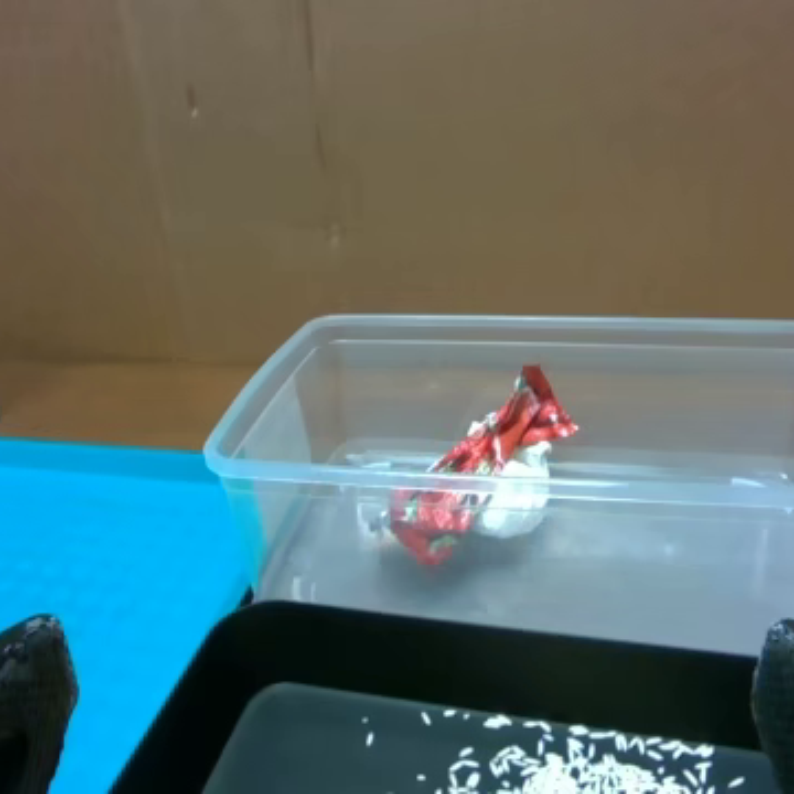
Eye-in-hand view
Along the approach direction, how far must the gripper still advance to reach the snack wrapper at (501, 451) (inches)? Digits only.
10.5
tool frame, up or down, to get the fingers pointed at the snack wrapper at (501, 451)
down
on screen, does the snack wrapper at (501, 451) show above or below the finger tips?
above
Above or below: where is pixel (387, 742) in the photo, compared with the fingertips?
below
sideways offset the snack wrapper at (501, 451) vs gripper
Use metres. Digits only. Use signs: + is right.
0.047
